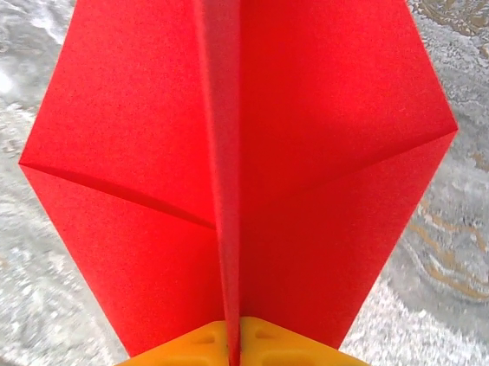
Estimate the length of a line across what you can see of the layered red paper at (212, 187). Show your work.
True size ≈ 10.3 cm
Opposite edges: (33, 187), (425, 187)
Apparent size = 425 - 33 = 392 px
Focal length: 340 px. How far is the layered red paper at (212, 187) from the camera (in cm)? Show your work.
Depth = focal length * true size / apparent size = 340 * 10.3 / 392 = 8.9 cm
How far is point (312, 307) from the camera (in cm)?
9.2
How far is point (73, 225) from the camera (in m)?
0.089
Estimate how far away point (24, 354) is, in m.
0.164
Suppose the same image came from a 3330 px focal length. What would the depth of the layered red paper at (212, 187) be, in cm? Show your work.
Depth = focal length * true size / apparent size = 3330 * 10.3 / 392 = 87.5 cm
